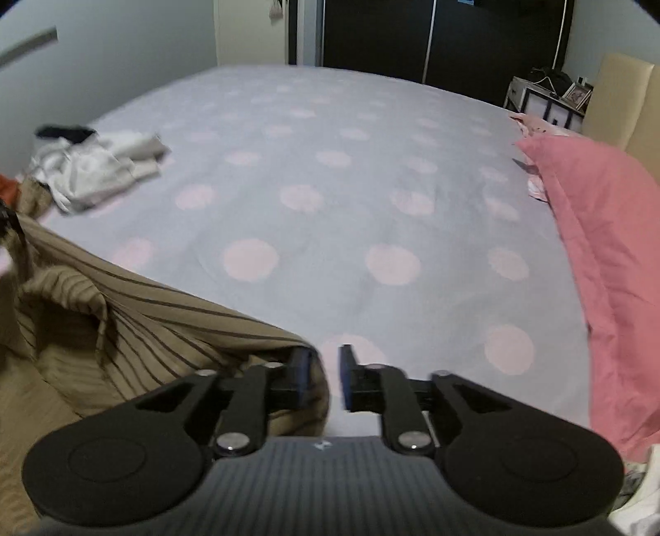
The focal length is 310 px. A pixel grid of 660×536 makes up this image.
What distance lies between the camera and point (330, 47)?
1.866 metres

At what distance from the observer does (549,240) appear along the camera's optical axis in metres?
0.449

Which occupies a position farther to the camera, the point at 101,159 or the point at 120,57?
the point at 120,57

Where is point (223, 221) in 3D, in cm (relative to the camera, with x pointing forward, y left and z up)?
(43.1, 15.1, 8.4)

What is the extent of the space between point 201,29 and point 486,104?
2.263 m

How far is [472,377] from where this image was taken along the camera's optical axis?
28.8 centimetres

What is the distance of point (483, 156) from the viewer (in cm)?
64.7

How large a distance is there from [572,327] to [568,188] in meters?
0.338

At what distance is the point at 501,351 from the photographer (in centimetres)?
30.8

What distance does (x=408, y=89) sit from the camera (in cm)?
102.0

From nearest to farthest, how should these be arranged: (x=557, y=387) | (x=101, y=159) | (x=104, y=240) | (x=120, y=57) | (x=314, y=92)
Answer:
(x=557, y=387) < (x=104, y=240) < (x=101, y=159) < (x=314, y=92) < (x=120, y=57)

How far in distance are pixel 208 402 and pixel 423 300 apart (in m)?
0.316

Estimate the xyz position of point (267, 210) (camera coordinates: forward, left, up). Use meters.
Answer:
(0.452, 0.089, 0.102)

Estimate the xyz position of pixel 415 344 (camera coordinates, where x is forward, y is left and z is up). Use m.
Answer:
(0.315, -0.094, -0.069)

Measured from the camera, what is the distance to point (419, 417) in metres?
0.064

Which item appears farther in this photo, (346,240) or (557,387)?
(346,240)

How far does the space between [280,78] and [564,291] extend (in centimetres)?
118.9

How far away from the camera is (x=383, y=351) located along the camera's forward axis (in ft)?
1.011

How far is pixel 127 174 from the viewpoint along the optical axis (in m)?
0.469

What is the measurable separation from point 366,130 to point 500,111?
793mm

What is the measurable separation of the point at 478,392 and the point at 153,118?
1075 millimetres

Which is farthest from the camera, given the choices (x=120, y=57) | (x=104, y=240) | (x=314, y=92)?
(x=120, y=57)

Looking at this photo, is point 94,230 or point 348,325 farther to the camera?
point 94,230
